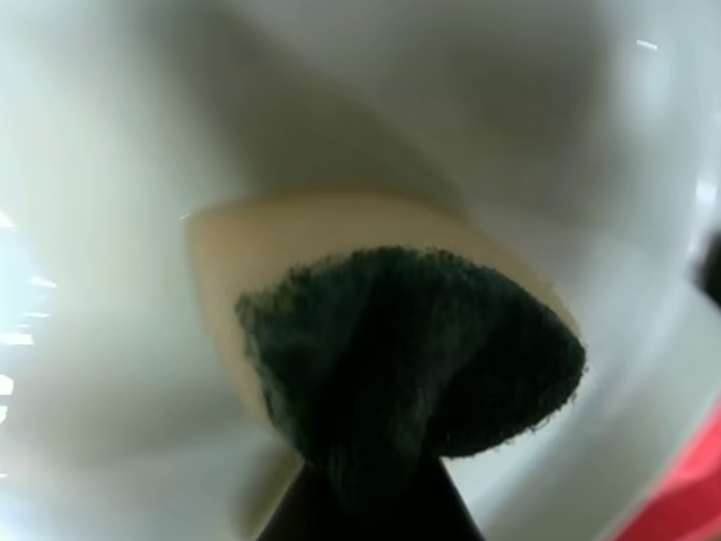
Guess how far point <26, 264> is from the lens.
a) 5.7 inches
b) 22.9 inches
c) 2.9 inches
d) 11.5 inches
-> c
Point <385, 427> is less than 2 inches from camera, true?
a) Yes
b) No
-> b
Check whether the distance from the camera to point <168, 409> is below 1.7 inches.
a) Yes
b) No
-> b
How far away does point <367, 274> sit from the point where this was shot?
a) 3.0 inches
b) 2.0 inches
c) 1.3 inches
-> a
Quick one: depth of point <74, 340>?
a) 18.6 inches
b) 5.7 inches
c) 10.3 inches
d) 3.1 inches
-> d
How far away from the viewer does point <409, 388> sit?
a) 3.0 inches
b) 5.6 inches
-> a
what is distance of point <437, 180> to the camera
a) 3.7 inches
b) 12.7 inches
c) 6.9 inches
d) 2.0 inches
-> a
